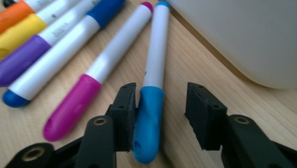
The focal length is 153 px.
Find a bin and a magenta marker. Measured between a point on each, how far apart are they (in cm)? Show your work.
Bin: at (245, 34), depth ≈ 10.0 cm
Magenta marker: at (105, 70), depth ≈ 11.1 cm
Difference in the image plane ≈ 9.9 cm
Depth difference = 11.1 - 10.0 = 1.1 cm
Distance = √(difference in the image plane² + depth difference²) = √(9.9² + 1.1²) = 10.0 cm
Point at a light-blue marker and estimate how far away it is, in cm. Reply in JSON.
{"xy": [154, 70], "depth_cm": 11.3}
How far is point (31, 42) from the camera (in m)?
0.117
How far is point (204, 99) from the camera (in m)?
0.074
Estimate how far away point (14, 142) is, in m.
0.103
